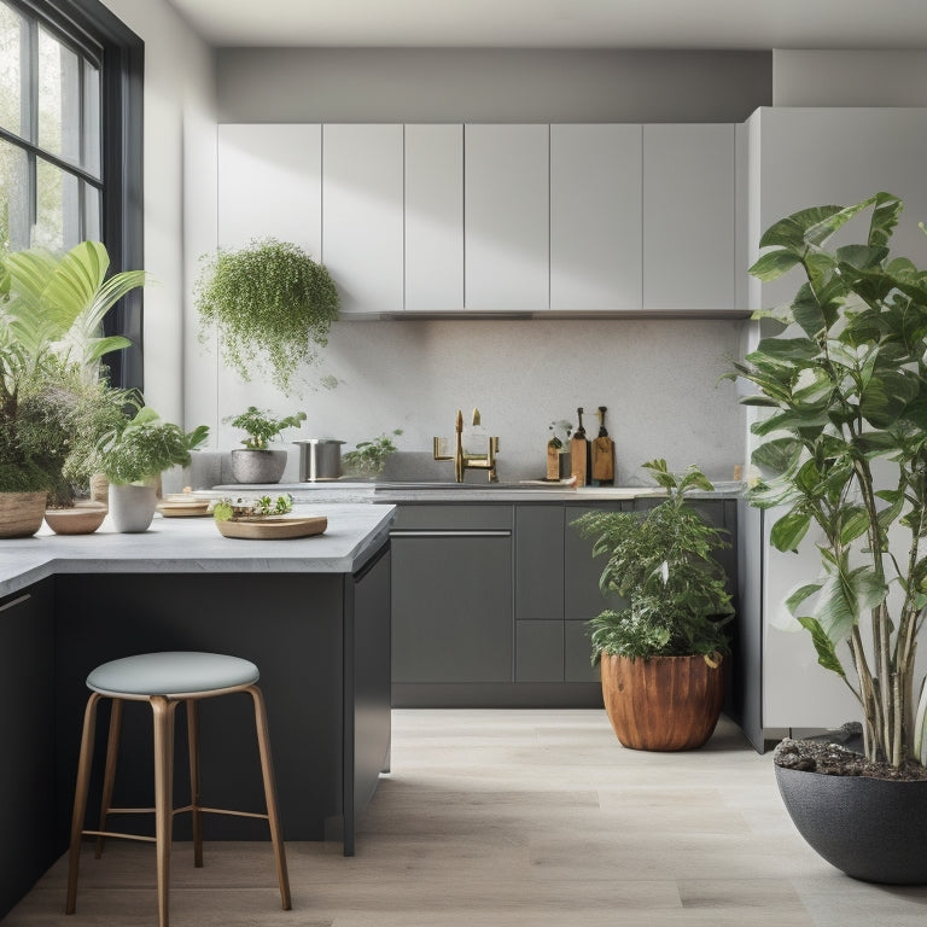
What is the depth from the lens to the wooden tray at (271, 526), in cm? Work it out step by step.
Edge pixels: (216, 527), (327, 527)
Actual size parallel to the image plane ≈ 30.0 cm
Size in the image = 327 - 216 = 111 px
Focal length ≈ 1150 px
Distance from the camera = focal length · actual size / size in the image = 1150 · 30.0 / 111 = 310.8 cm
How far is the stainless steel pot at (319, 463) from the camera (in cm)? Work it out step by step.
Edge pixels: (292, 443), (345, 443)
Actual size parallel to the image plane ≈ 23.8 cm
Size in the image = 345 - 292 = 53 px
Distance from the camera = focal length · actual size / size in the image = 1150 · 23.8 / 53 = 516.4 cm
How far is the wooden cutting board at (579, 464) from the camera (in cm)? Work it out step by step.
Edge pixels: (580, 437), (580, 487)
Actual size parallel to the image plane ≈ 23.2 cm
Size in the image = 487 - 437 = 50 px
Distance from the camera = focal length · actual size / size in the image = 1150 · 23.2 / 50 = 533.6 cm
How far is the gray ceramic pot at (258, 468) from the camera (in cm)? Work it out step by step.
Edge pixels: (229, 465), (285, 466)
Actual size parallel to the image plane ≈ 25.0 cm
Size in the image = √((285 - 229)² + (466 - 465)²) = 56 px
Distance from the camera = focal length · actual size / size in the image = 1150 · 25.0 / 56 = 513.4 cm
